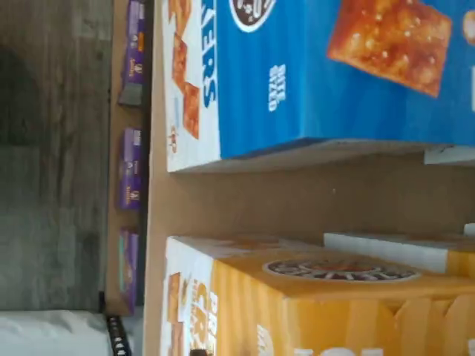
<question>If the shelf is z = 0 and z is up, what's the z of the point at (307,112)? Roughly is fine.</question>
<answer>21 cm</answer>
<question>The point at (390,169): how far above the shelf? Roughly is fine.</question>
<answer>0 cm</answer>
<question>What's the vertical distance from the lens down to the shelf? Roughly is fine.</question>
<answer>32 cm</answer>
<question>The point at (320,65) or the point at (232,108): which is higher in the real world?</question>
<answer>the point at (320,65)</answer>
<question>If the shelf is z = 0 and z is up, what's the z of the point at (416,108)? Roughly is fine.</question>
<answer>22 cm</answer>
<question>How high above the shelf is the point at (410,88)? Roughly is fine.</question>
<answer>22 cm</answer>
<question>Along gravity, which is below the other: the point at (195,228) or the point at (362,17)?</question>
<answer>the point at (195,228)</answer>
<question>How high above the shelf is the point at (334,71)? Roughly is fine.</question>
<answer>22 cm</answer>
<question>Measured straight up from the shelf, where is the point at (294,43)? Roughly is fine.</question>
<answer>21 cm</answer>
